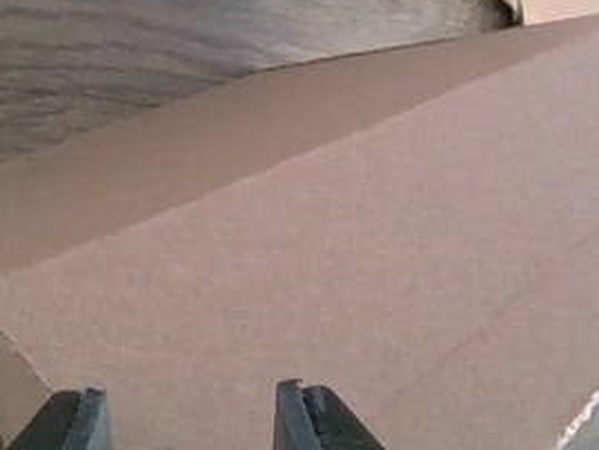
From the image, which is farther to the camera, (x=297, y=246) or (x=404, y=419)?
(x=297, y=246)

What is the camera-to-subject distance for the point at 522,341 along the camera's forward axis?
0.138 meters

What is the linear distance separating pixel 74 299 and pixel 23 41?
0.732 ft

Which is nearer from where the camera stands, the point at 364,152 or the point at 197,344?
the point at 197,344

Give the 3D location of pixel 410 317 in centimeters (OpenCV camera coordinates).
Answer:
(1.6, 1.3, 13.6)

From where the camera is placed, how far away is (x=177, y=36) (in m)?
0.373

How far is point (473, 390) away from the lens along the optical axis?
0.415ft

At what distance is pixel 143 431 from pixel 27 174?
0.508ft

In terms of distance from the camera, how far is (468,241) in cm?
15.6

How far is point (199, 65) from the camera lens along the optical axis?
0.383m

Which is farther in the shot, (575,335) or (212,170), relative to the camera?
(212,170)

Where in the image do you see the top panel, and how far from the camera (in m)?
(401, 201), 0.161 m

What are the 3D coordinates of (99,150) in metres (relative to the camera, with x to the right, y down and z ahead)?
(-0.061, -0.022, 0.259)

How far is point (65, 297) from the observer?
0.119m

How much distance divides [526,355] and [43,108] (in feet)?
0.773

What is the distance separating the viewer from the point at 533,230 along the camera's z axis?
0.164 meters

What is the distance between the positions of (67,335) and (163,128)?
6.40 inches

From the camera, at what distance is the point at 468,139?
0.186m
